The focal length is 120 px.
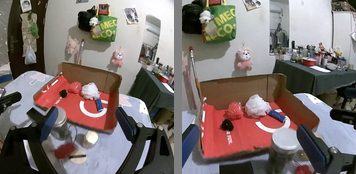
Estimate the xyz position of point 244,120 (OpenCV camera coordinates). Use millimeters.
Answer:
(-89, 126, 420)

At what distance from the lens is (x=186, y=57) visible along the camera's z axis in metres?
1.003

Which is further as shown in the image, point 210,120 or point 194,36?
point 194,36

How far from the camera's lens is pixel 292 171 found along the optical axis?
247 mm

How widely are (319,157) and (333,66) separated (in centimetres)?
145.4

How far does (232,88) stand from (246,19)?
40.87 inches

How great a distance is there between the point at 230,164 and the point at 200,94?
30.0 centimetres

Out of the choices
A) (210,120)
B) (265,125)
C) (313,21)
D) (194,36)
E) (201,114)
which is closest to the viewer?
(201,114)

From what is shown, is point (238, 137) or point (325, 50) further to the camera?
point (325, 50)

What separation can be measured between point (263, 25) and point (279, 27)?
0.219 metres

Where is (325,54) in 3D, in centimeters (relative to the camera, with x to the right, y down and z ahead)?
(75.8, -42.5, 140.0)

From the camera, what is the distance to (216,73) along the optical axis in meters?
1.229

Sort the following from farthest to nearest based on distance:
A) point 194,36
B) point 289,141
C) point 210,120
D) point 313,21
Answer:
1. point 313,21
2. point 194,36
3. point 210,120
4. point 289,141

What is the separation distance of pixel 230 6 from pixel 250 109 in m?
1.010

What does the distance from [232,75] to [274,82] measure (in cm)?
92.0

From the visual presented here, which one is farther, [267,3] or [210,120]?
[267,3]

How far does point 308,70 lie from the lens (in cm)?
109.2

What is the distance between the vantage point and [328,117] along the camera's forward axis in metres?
0.478

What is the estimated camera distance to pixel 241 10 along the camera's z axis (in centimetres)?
109.3

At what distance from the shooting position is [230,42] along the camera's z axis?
1.176 meters

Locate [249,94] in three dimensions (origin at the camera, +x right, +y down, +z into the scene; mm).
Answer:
(-84, 32, 500)

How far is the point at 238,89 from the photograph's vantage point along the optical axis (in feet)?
1.541

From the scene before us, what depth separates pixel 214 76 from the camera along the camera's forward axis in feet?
4.040
